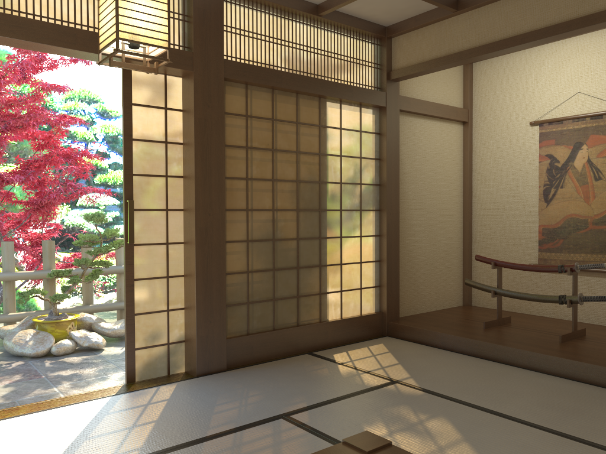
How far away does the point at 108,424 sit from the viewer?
2969 millimetres

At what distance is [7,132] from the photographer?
5.78m

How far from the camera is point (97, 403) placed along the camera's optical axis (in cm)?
330

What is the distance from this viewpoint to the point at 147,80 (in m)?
3.79

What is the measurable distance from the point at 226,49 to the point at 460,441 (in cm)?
316

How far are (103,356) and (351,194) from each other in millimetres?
2723

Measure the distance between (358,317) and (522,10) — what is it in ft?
9.60

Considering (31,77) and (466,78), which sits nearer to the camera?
(466,78)

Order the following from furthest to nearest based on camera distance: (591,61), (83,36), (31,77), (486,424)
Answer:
1. (31,77)
2. (591,61)
3. (83,36)
4. (486,424)

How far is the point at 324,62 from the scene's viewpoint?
184 inches

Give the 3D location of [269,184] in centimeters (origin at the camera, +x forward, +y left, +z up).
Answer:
(434, 28, 35)

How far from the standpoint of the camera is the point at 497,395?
3.40 meters

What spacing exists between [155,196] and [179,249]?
1.44 ft

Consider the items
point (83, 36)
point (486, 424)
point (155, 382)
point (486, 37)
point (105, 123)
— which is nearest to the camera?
point (486, 424)

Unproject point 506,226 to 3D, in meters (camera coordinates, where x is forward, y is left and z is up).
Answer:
(5.66, -2.19, 0.01)

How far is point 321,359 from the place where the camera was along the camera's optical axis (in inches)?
169

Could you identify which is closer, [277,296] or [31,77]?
[277,296]

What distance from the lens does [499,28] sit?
13.8ft

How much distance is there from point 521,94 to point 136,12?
4563 mm

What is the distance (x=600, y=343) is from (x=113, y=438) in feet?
12.1

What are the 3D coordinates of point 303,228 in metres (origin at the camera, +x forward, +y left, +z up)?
(4.57, -0.01, -0.01)

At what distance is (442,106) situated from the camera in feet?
18.5

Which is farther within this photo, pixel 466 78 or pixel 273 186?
pixel 466 78
